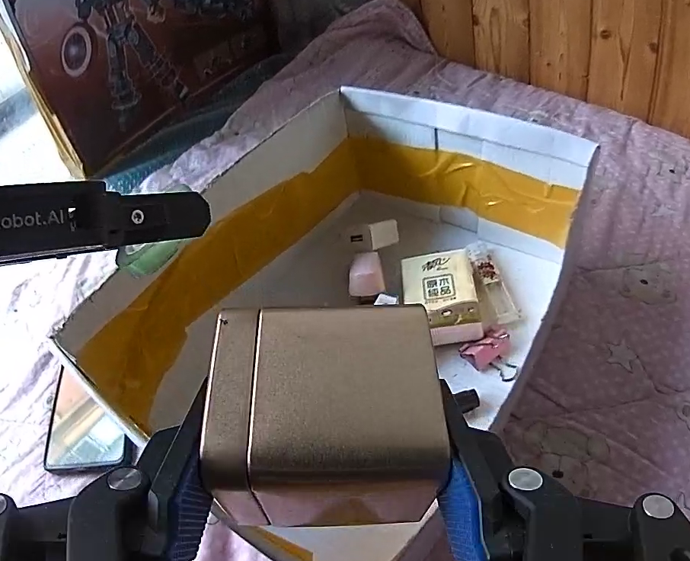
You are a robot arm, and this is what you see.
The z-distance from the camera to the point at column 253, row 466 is 8.3 centimeters.
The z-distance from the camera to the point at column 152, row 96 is 64.1 centimeters.
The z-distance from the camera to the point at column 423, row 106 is 33.9 centimeters.
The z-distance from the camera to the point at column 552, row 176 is 31.4 centimeters.
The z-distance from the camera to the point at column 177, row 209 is 17.1 centimeters.
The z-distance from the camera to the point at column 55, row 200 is 10.8 centimeters.
